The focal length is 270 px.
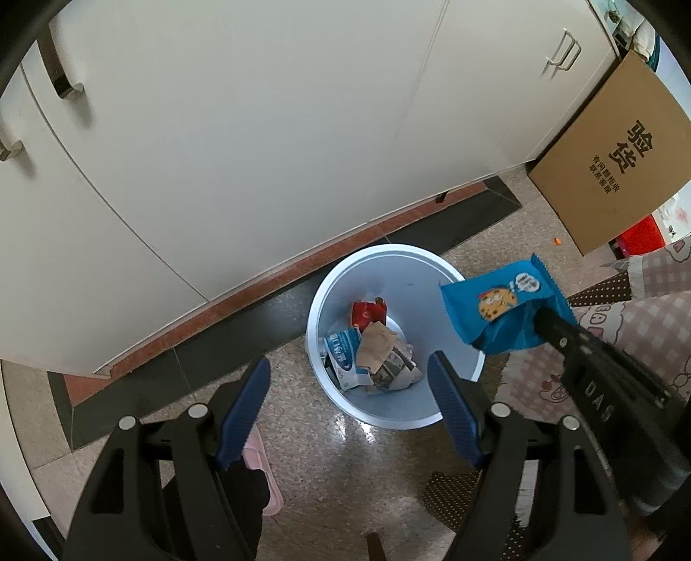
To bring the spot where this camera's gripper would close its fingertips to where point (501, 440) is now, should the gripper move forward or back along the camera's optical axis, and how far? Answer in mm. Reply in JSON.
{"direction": "back", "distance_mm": 73}

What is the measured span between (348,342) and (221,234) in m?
0.313

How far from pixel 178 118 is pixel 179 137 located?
21mm

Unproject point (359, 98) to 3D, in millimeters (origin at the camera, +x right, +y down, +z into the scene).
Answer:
(14, -218, 247)

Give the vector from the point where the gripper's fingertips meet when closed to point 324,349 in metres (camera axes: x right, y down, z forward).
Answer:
(-0.044, 0.088, 0.397)

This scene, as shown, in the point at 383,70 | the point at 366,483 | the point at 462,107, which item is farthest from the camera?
the point at 366,483

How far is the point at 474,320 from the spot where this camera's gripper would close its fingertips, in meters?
0.085

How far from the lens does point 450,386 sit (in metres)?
0.088

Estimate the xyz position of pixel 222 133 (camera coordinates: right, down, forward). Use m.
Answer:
(-0.119, -0.148, 0.201)

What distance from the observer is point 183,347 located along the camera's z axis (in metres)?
0.523

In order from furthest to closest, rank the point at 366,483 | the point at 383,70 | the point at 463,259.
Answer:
the point at 463,259
the point at 366,483
the point at 383,70

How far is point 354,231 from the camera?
0.639 metres

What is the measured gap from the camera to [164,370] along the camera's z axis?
49.7 centimetres

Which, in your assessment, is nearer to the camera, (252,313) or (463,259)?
(252,313)

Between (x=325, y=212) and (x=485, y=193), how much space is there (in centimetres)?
65.7

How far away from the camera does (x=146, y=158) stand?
0.548 ft

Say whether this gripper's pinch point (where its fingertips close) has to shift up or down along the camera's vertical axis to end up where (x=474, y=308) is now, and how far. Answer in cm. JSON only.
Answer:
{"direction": "up", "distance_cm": 2.2}

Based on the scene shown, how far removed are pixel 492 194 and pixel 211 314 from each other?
0.953 meters

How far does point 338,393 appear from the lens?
0.296 meters

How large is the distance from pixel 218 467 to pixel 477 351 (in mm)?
358

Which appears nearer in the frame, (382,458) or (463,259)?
(382,458)

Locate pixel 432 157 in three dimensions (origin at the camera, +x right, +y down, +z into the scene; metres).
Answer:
(0.169, -0.260, 0.464)

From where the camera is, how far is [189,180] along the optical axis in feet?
0.738

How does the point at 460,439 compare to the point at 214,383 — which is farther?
the point at 214,383

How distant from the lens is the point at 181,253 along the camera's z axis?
12.47 inches

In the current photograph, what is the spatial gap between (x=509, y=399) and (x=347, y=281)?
13.55 inches

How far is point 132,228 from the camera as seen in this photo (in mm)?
220
